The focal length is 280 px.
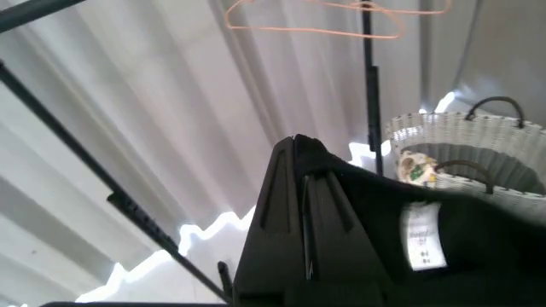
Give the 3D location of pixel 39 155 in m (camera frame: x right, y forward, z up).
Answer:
(-0.793, 0.935, -0.002)

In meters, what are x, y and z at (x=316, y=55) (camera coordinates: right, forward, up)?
(0.180, 1.097, 0.397)

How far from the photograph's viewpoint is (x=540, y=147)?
0.77m

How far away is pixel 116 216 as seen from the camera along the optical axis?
1175 millimetres

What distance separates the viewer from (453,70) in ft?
4.83

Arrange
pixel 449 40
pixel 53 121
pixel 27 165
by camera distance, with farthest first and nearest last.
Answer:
1. pixel 449 40
2. pixel 27 165
3. pixel 53 121

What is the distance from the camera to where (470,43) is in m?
1.40

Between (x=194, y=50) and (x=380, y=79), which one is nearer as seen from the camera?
(x=194, y=50)

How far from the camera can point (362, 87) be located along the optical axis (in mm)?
1257

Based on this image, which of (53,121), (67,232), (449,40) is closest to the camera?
(53,121)

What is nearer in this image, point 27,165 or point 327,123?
point 27,165

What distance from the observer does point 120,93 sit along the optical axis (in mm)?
947

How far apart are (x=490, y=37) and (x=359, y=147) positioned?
2.620ft

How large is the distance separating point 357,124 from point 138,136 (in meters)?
0.99

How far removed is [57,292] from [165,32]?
1242mm

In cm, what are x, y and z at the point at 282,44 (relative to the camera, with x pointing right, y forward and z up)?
(4.2, 103.8, 41.4)

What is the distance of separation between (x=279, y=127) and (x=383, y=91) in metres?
0.52

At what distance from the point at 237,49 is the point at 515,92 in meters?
1.32

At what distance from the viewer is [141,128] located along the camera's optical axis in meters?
1.04

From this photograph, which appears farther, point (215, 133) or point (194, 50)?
point (215, 133)

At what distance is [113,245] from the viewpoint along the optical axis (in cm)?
123.9

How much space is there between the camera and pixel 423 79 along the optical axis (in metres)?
1.40

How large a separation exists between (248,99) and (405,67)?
74.6cm
